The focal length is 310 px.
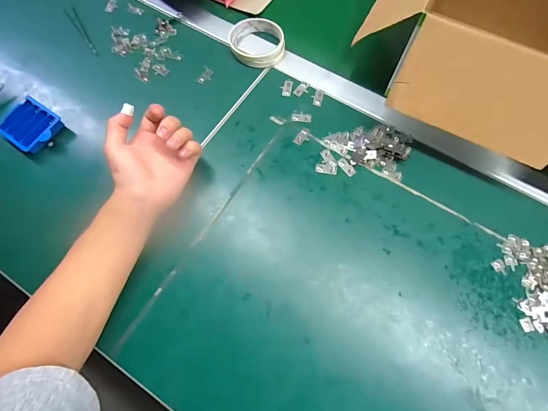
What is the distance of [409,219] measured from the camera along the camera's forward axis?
0.400m

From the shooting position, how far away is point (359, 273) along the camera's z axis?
37.6cm

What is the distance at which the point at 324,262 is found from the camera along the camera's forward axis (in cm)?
38.1

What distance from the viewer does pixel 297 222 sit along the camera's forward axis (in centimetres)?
39.7

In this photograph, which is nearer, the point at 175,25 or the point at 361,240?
the point at 361,240

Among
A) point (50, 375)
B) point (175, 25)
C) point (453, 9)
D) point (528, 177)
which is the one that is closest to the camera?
point (50, 375)

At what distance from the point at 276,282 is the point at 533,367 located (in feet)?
0.961

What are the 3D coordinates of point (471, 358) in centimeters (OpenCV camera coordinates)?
(21.7, 16.8, 34.1)

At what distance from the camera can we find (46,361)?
0.291 m

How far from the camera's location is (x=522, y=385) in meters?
0.331

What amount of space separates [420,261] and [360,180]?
0.127 meters

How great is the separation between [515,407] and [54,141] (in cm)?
64.9

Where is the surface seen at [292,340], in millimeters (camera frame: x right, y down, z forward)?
(21, 153, 350)

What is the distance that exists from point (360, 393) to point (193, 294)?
212mm

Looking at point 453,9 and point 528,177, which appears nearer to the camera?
point 528,177

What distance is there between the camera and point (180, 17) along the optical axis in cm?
53.1

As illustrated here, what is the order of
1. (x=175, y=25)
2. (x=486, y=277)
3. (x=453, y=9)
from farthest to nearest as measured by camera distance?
1. (x=453, y=9)
2. (x=175, y=25)
3. (x=486, y=277)

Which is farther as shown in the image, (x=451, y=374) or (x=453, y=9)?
(x=453, y=9)

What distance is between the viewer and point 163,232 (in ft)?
1.251

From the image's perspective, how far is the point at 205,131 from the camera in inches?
18.67

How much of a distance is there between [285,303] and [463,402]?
212 mm

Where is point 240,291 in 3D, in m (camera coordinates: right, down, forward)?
(-0.040, 0.103, 0.368)

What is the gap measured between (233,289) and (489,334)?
29.5 cm
